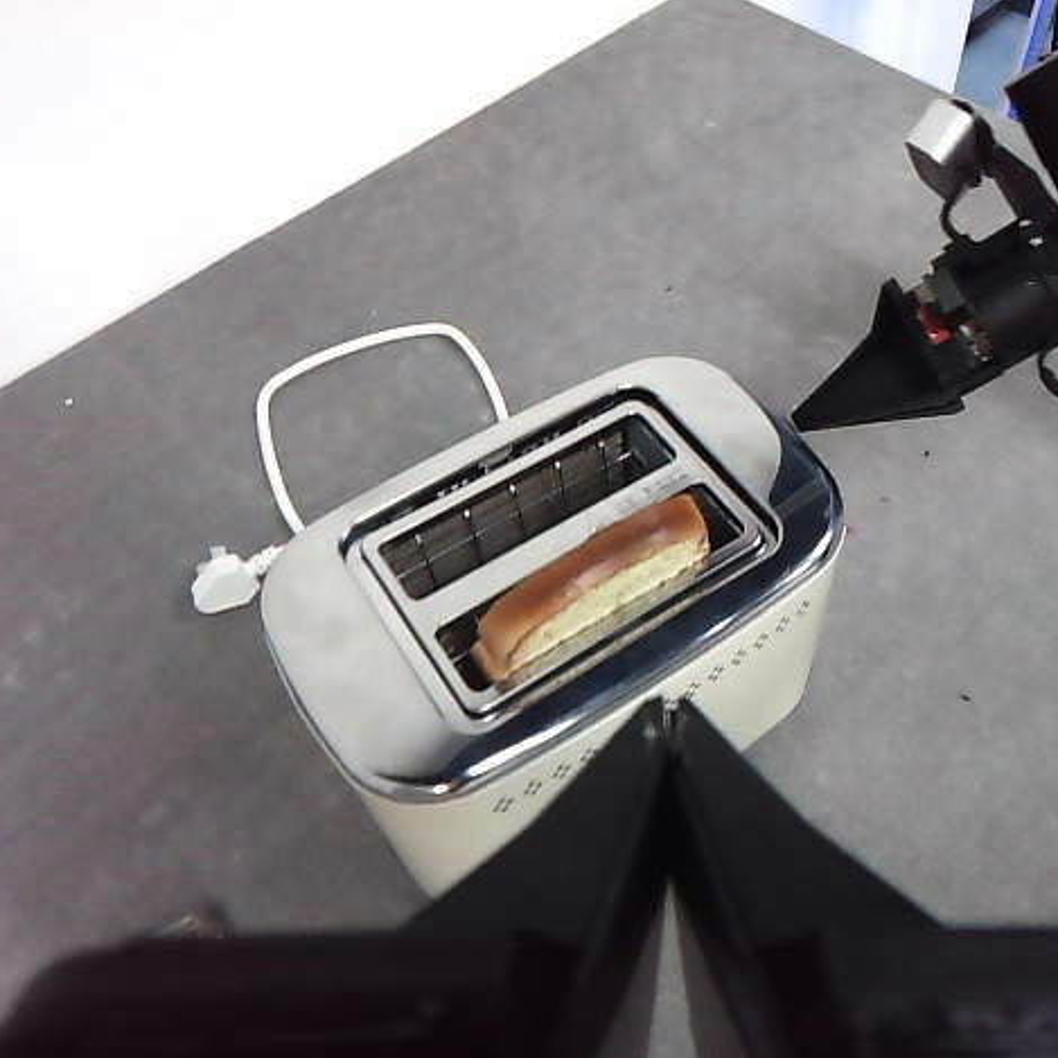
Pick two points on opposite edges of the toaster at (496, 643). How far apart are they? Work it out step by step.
Actual size ≈ 24.7 cm
Edge pixels: (315, 731), (833, 482)
Size in pixels = √((833 - 315)² + (731 - 482)²) = 575 px
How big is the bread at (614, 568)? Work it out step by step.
Actual size ≈ 10.8 cm
Edge pixels: (472, 651), (702, 518)
Size in pixels = √((702 - 472)² + (651 - 518)²) = 266 px
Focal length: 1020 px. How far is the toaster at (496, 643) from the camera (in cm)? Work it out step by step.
Depth = focal length × actual size / size in pixels = 1020 × 24.7 / 575 = 43.8 cm
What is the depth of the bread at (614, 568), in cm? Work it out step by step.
Depth = focal length × actual size / size in pixels = 1020 × 10.8 / 266 = 41.4 cm
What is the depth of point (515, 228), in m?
0.849
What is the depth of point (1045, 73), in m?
0.465
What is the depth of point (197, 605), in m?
0.631
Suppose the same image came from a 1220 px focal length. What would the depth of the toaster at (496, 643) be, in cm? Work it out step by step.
Depth = focal length × actual size / size in pixels = 1220 × 24.7 / 575 = 52.4 cm
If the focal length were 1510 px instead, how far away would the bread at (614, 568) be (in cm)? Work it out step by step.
Depth = focal length × actual size / size in pixels = 1510 × 10.8 / 266 = 61.3 cm
